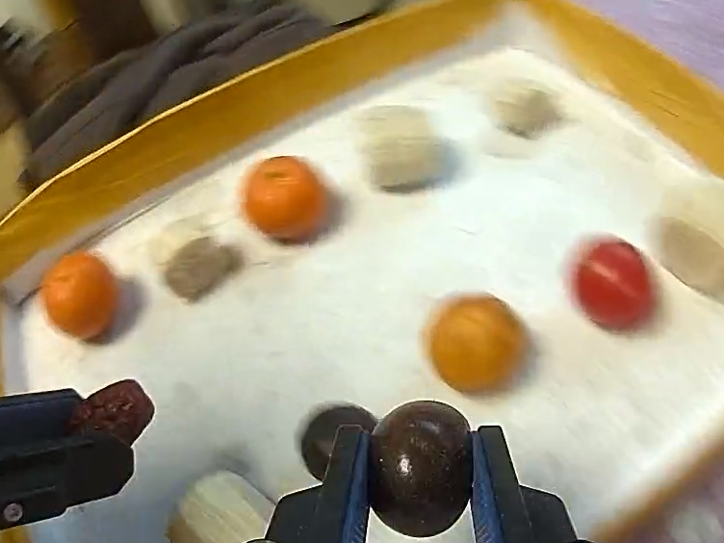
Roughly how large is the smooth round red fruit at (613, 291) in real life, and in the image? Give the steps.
Real size ≈ 3.0 cm
Edges: (613, 239), (613, 328)
Size in pixels = 328 − 239 = 89 px
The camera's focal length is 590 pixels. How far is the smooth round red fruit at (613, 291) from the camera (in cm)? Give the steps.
Depth = focal length × real size / size in pixels = 590 × 3.0 / 89 = 19.9 cm
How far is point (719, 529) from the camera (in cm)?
15.6
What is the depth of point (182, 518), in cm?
14.8
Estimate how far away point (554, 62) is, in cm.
28.8
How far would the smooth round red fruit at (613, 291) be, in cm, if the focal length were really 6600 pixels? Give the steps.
Depth = focal length × real size / size in pixels = 6600 × 3.0 / 89 = 222.5 cm
